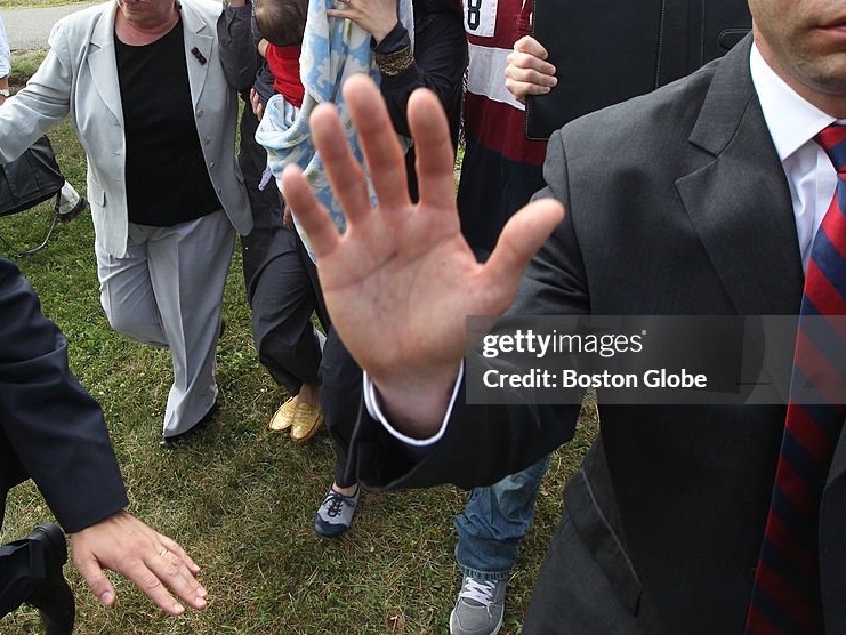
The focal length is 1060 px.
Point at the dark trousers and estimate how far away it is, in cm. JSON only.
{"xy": [279, 279], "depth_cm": 308.2}
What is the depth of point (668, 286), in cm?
165.1
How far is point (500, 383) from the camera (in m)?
1.635
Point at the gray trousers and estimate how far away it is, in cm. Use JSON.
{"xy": [172, 304], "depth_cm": 338.1}
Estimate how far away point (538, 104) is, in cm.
243.6
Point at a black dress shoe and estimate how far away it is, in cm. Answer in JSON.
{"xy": [53, 583], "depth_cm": 248.5}
